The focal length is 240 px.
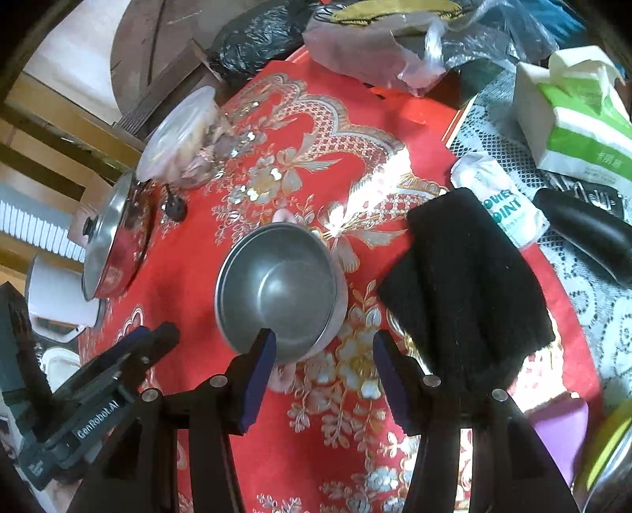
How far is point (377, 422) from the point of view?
14.9 centimetres

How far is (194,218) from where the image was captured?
29.7 cm

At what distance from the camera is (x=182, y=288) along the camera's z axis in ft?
0.893

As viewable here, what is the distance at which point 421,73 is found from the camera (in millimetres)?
126

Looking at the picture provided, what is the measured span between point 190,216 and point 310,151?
19.4 cm

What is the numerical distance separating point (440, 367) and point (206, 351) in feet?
0.733

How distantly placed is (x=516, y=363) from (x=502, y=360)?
0.036 feet

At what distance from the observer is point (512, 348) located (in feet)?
0.346

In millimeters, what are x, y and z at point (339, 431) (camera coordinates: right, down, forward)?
(13, 123, 158)

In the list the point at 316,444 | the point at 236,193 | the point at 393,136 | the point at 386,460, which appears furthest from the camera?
the point at 236,193

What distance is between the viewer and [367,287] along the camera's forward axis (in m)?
0.177

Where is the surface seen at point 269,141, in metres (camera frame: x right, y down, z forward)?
(-0.066, -0.164, 0.270)

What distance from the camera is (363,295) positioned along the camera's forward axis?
177mm

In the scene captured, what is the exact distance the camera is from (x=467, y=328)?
0.120 metres

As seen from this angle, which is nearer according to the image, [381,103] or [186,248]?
[381,103]

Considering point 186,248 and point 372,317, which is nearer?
point 372,317

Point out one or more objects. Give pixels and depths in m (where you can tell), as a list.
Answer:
- lidded steel pan (112,240)
- clear lidded food tub (183,142)
- small steel bowl (278,290): 0.198 m
- white kettle (59,304)
- black cloth (466,284): 0.125 m
- tissue box (572,106)
